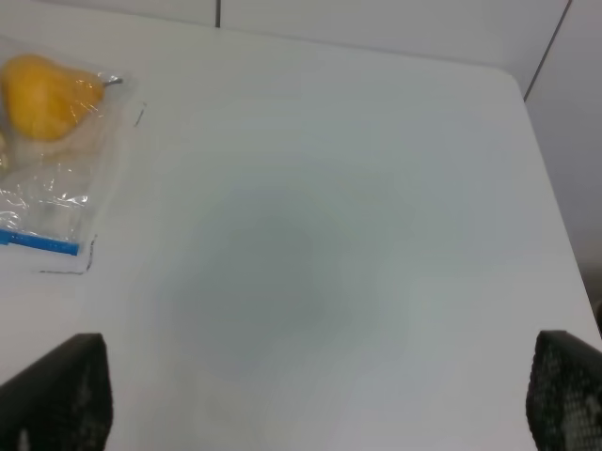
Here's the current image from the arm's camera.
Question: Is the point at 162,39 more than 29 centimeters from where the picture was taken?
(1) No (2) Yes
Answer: (2) Yes

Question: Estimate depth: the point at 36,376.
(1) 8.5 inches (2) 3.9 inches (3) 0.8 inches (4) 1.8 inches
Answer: (2) 3.9 inches

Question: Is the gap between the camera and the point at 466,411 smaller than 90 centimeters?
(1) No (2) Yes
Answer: (2) Yes

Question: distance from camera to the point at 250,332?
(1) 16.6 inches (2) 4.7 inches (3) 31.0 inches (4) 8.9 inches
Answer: (1) 16.6 inches

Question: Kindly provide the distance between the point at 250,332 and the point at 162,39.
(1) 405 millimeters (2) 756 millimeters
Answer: (1) 405 millimeters

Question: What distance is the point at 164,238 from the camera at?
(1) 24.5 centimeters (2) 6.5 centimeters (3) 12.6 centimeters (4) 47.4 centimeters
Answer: (4) 47.4 centimeters

